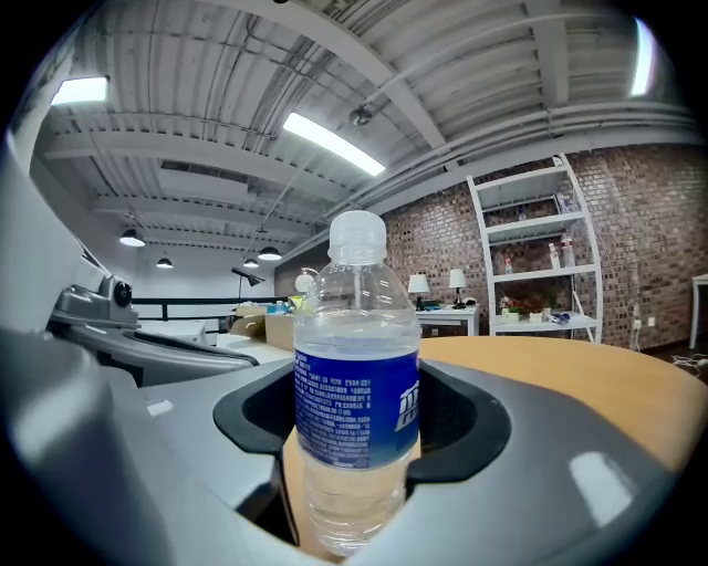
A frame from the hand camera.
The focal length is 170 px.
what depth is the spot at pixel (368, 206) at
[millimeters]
3088 mm

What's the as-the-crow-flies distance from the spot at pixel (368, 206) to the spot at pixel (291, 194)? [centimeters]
155 cm

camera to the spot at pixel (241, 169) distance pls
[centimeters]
173 cm

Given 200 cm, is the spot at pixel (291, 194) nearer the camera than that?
no

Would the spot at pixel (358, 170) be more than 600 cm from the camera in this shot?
no

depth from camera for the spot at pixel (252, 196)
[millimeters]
2368 mm

